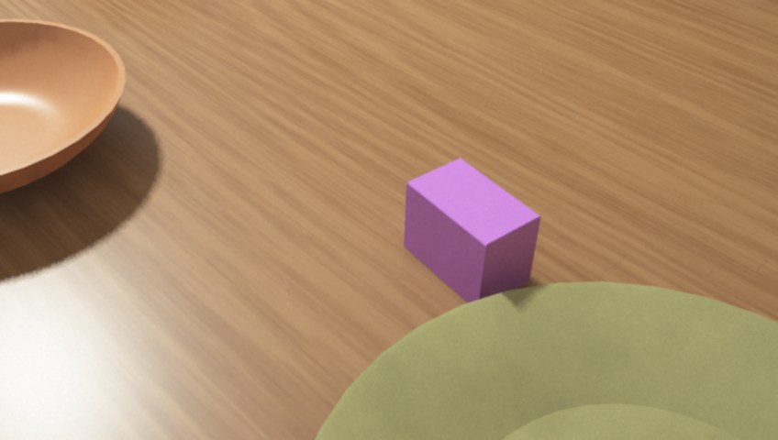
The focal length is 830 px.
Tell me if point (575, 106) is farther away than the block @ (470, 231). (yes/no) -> Yes.
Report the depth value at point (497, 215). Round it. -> Approximately 13 inches.
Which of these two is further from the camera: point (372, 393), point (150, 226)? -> Point (150, 226).
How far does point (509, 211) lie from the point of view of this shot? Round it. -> Approximately 13 inches.
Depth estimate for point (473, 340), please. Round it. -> Approximately 12 inches.
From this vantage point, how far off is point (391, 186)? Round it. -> Approximately 15 inches.
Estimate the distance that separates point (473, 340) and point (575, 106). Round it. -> Approximately 8 inches.
